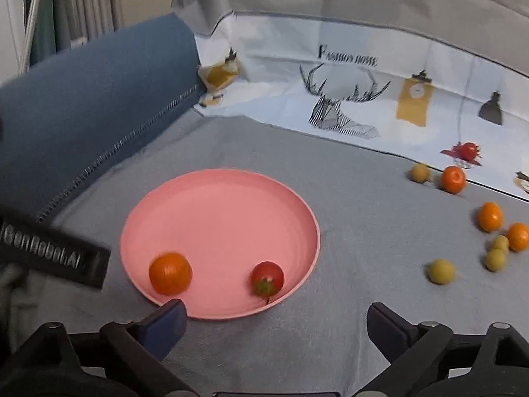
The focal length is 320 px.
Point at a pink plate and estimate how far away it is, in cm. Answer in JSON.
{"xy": [220, 216], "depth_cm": 35.5}
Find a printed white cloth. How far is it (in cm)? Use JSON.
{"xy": [366, 91], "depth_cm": 56.8}
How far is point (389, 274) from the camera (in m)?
0.320
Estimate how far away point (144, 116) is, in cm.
45.0
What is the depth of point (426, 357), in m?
0.071
